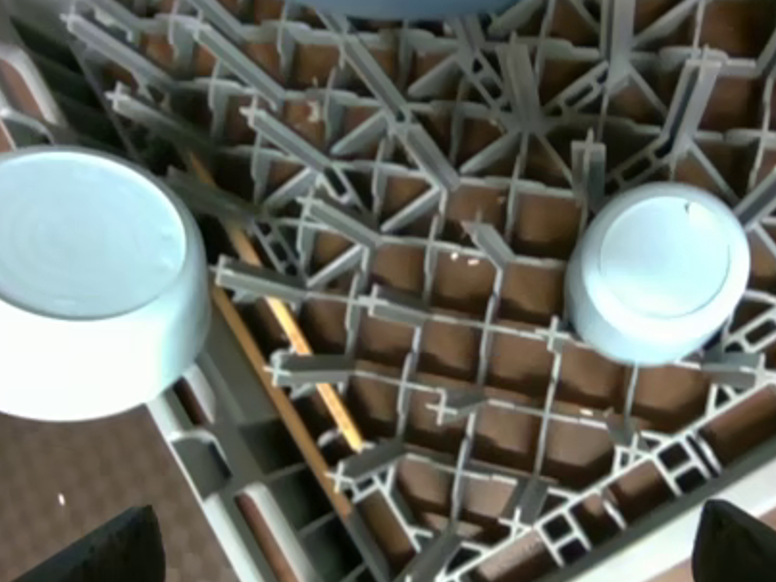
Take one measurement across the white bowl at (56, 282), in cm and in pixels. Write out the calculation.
True span ≈ 11.0 cm
Edges: (56, 149), (56, 419)
Span in pixels = 419 - 149 = 270 px
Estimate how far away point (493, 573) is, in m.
0.328
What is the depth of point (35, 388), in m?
0.237
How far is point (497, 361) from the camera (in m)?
0.332
